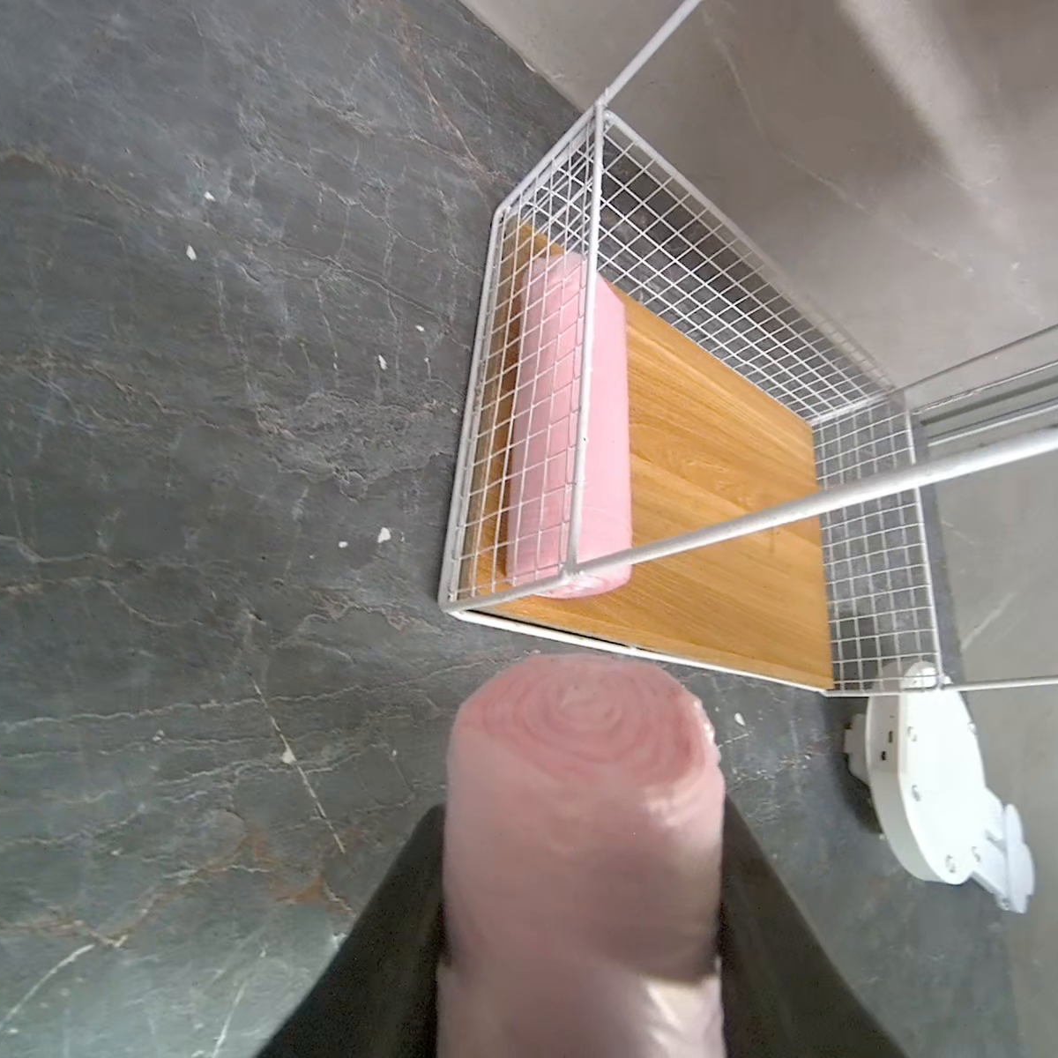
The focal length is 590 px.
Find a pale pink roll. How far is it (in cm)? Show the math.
Position in the image: (588, 791)
Endpoints: (444, 856), (720, 857)
Span in pixels = sqrt((720 - 444)^2 + (857 - 856)^2) = 276 px
True span ≈ 3.5 cm
Depth = focal length * true span / span in pixels = 590 * 3.5 / 276 = 7.5 cm
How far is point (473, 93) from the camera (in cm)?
32.2
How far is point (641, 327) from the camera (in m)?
0.356
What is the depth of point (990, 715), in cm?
62.8
